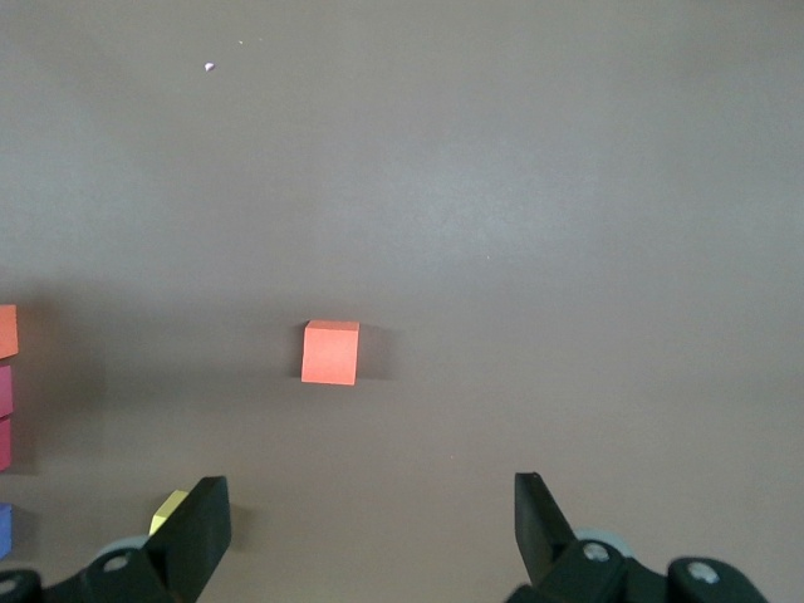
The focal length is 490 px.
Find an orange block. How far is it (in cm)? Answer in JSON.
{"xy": [331, 339], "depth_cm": 53.8}
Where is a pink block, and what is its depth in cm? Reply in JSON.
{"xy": [6, 395], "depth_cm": 57.7}
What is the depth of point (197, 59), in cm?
55.4
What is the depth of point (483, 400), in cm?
61.7
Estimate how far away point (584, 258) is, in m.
0.603
